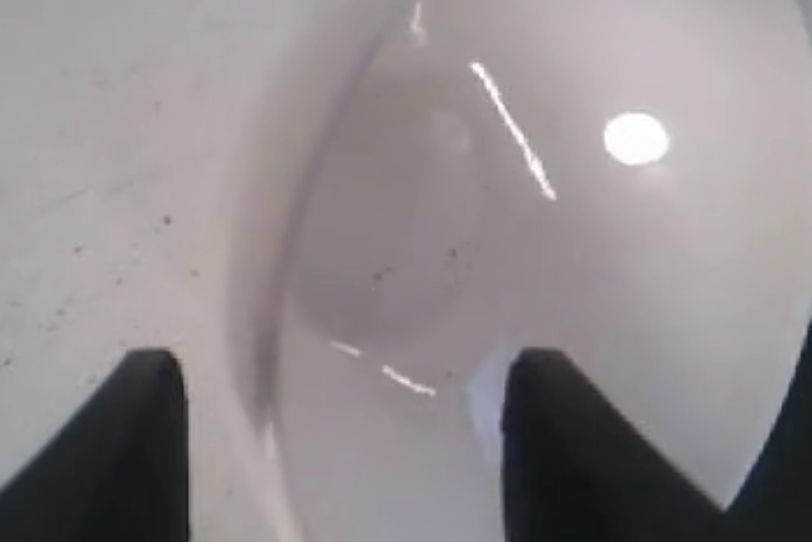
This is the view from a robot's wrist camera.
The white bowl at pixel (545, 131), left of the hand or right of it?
right

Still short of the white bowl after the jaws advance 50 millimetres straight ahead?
yes

